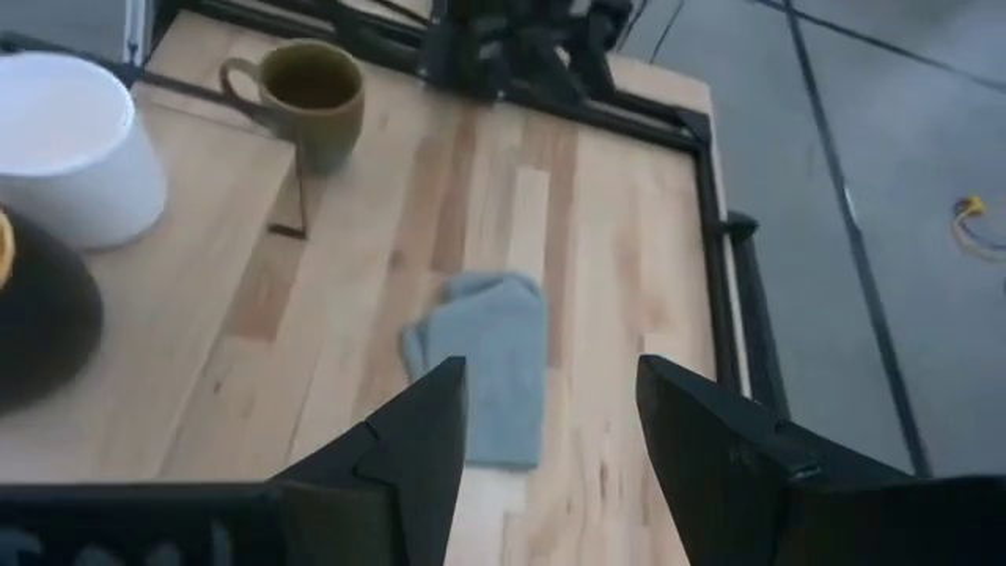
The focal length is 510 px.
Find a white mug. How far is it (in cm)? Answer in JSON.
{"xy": [82, 173], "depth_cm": 27.7}
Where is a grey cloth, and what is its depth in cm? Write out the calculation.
Location: (488, 327)
Opposite edges: (469, 463), (476, 273)
Size in pixels = √((476 − 469)² + (463 − 273)²) = 190 px
Physical size ≈ 19.2 cm
Depth = focal length × physical size ÷ size in pixels = 510 × 19.2 ÷ 190 = 51.5 cm
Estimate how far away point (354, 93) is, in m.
0.525
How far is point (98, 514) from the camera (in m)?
0.036
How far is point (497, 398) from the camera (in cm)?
50.2
